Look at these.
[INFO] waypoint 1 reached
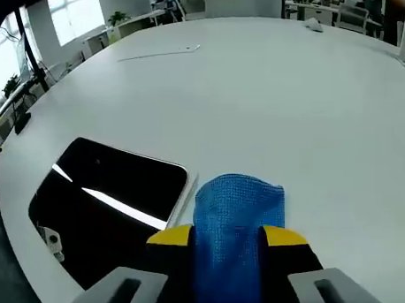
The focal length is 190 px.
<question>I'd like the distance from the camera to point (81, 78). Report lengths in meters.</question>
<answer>0.512 meters</answer>
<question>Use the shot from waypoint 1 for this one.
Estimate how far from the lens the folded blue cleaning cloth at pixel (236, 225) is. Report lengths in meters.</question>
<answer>0.101 meters</answer>
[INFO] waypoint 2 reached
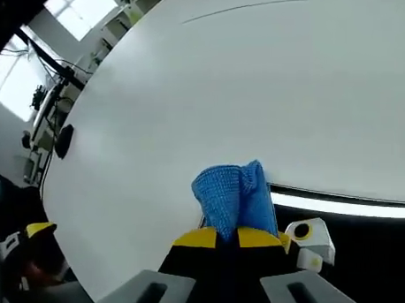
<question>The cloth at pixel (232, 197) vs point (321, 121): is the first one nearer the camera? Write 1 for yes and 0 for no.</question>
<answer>1</answer>
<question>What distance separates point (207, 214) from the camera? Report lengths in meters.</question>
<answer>0.102 meters</answer>
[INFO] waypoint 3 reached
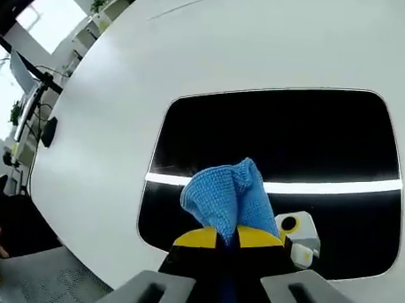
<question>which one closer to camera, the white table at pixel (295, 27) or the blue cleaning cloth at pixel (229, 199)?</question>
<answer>the blue cleaning cloth</answer>
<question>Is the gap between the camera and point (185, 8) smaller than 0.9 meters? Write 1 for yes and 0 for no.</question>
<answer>1</answer>
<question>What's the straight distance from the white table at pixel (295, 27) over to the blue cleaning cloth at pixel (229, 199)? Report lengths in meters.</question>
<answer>0.251 meters</answer>
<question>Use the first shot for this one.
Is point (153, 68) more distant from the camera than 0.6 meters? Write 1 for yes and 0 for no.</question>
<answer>0</answer>
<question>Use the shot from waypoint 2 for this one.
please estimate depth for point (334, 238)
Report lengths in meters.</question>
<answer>0.093 meters</answer>
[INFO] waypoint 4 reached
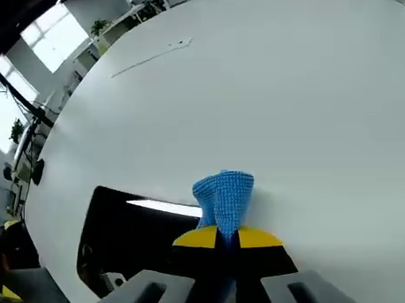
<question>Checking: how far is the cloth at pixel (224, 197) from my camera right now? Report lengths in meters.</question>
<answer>0.102 meters</answer>
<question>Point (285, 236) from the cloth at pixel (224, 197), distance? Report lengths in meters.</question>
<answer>0.074 meters</answer>
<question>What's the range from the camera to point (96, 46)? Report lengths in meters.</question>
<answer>2.959 meters</answer>
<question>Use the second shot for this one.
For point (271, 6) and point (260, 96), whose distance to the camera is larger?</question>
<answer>point (271, 6)</answer>
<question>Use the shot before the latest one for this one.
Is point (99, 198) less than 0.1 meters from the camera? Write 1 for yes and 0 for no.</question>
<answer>0</answer>
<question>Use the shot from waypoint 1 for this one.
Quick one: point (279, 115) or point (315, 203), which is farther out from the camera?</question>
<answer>point (279, 115)</answer>
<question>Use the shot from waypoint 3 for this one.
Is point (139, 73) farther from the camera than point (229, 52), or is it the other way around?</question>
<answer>point (139, 73)</answer>
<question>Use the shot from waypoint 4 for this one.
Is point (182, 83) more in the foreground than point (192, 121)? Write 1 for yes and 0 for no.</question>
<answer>0</answer>
